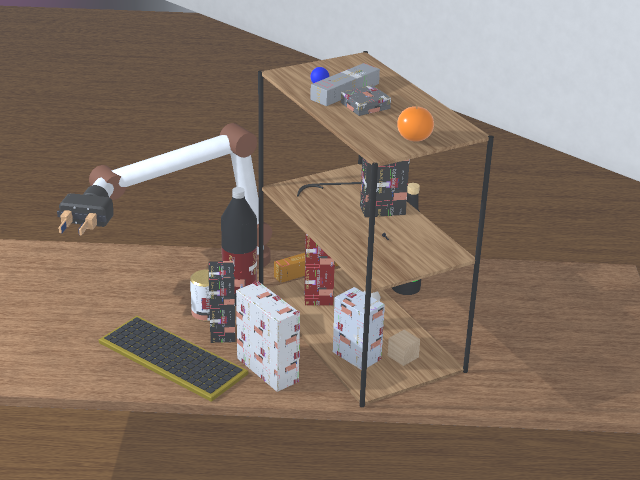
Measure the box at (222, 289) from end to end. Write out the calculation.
True span ≈ 20.0 cm
Edge pixels: (222, 261), (222, 342)
Span in the image = 342 - 261 = 81 px
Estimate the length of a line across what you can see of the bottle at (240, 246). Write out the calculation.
True span ≈ 8.4 cm
Edge pixels: (222, 246), (256, 246)
Span in the image = 256 - 222 = 34 px
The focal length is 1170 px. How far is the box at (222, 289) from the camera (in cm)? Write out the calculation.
Distance from the camera = focal length · true span / span in the image = 1170 · 20.0 / 81 = 288.9 cm
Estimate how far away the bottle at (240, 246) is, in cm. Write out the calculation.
Distance from the camera = focal length · true span / span in the image = 1170 · 8.4 / 34 = 289.1 cm
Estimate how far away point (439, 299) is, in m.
3.009
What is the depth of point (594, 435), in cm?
391.6
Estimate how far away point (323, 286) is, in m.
2.927
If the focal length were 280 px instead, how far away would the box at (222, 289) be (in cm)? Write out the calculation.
Distance from the camera = focal length · true span / span in the image = 280 · 20.0 / 81 = 69.1 cm
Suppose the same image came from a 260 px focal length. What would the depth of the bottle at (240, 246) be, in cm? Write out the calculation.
Distance from the camera = focal length · true span / span in the image = 260 · 8.4 / 34 = 64.2 cm
